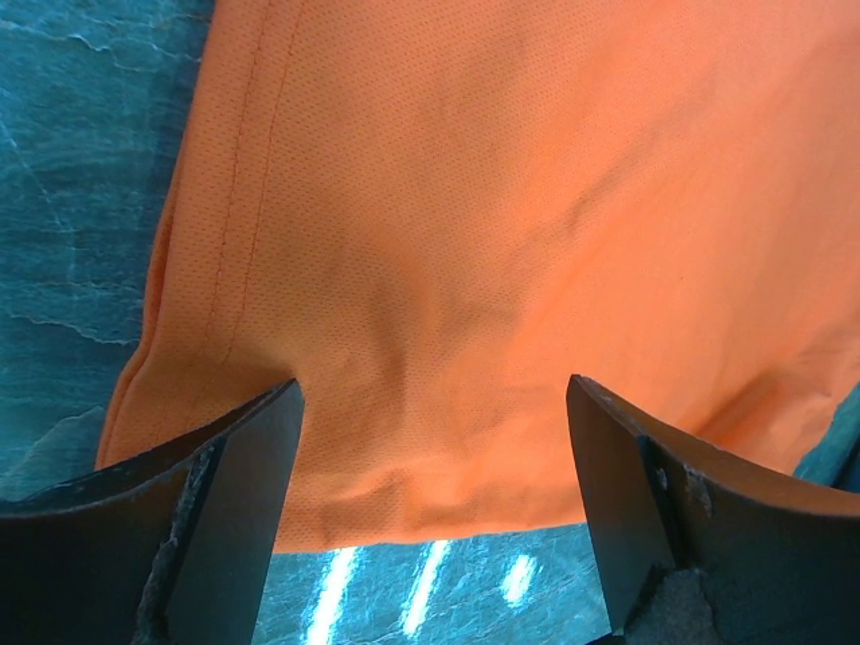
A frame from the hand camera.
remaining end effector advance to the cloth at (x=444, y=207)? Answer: 47 mm.
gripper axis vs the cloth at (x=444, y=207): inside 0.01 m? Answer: Nope.
